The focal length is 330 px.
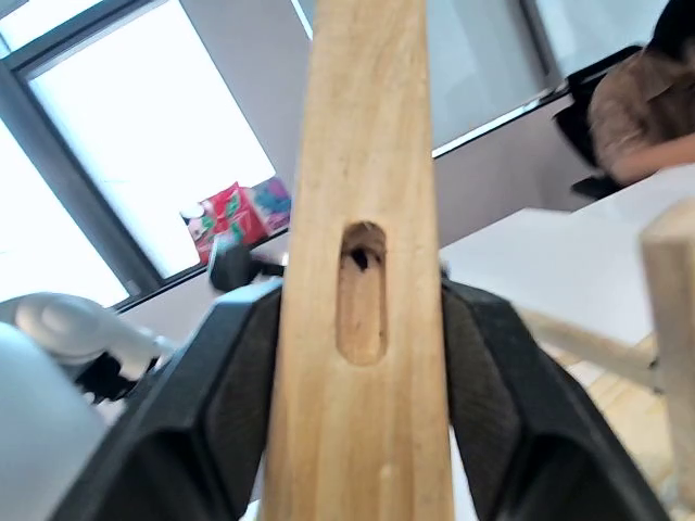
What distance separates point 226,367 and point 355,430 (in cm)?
3.1

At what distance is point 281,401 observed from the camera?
71 millimetres

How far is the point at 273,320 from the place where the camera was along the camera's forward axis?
75 millimetres

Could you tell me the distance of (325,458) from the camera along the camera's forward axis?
0.227 feet

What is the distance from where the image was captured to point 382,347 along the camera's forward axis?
0.075m

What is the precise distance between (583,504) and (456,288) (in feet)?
0.140

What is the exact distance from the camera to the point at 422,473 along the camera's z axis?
0.068 m

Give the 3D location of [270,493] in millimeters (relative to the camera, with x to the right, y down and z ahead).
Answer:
(-16, 44, 67)

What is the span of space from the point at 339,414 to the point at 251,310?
0.029 meters

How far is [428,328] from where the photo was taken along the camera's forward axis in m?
0.074

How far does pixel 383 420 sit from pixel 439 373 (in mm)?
16

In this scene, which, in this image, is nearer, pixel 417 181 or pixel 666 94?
pixel 417 181

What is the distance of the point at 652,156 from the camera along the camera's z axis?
0.834m

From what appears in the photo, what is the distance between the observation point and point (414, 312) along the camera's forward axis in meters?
0.075

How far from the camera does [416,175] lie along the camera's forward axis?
0.084 meters

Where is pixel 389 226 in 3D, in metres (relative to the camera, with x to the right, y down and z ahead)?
(0.009, -0.012, 0.081)

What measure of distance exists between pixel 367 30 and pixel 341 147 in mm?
39

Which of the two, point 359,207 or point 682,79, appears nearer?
point 359,207

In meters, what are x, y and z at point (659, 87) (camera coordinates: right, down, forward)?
(0.824, -0.508, 0.863)

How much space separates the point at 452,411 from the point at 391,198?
0.171 feet
